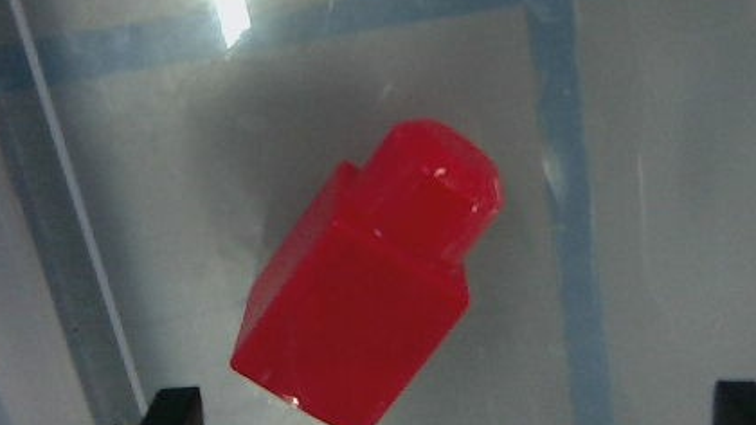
[request] How long is the red block near (360, 292), as best you can tell?
[reply] Approx. 60 millimetres.
[request] From the camera, how far is the red block near (360, 292)?
[reply] Approx. 156 millimetres.
